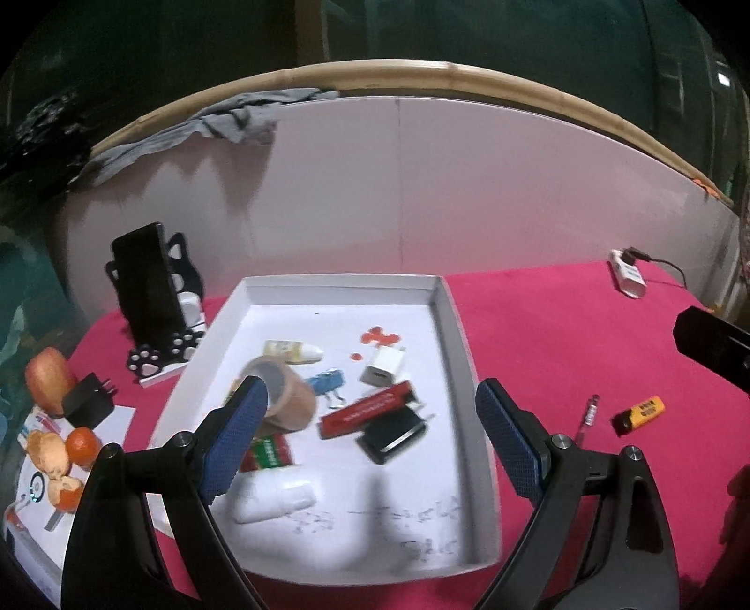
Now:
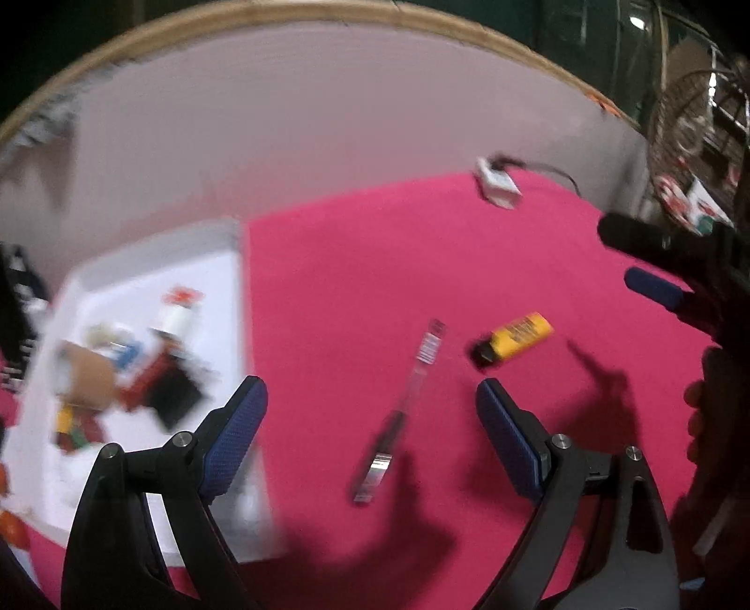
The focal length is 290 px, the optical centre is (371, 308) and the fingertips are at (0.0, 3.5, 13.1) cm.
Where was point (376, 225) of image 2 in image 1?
[543, 304]
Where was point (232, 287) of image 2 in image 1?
[437, 340]
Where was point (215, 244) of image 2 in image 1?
[410, 294]
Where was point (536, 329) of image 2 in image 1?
[655, 408]
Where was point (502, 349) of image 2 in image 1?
[634, 420]
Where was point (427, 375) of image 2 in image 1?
[588, 433]
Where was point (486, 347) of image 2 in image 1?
[627, 419]
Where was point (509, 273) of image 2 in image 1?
[639, 360]
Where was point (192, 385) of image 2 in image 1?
[422, 424]
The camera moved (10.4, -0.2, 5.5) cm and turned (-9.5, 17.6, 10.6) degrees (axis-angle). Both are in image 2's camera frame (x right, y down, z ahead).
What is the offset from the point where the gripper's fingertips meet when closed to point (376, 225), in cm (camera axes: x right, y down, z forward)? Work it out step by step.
Same point in image 1: (543, 304)
Lens distortion: too large to triangulate
Depth by eye ≈ 33.2 cm
Right of the camera ≈ 0.6 cm
Down from the camera ≈ -9.7 cm
From the fingertips = (right, down, depth) - fingertips = (0.6, -9.7, 33.2) - (0.0, 3.5, 13.1) = (0.6, -13.2, 20.1) cm
If I closed now, would that point be between the fingertips? no
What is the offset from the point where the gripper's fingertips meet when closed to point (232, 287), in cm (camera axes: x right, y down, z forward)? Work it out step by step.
Same point in image 1: (437, 340)
Lens distortion: too large to triangulate
Depth by eye ≈ 25.6 cm
Right of the camera ≈ -13.3 cm
Down from the camera ≈ -1.9 cm
From the fingertips = (right, down, depth) - fingertips = (-13.3, -1.9, 25.6) - (0.0, 3.5, 13.1) = (-13.3, -5.4, 12.5) cm
If I closed now, would that point be between the fingertips? no
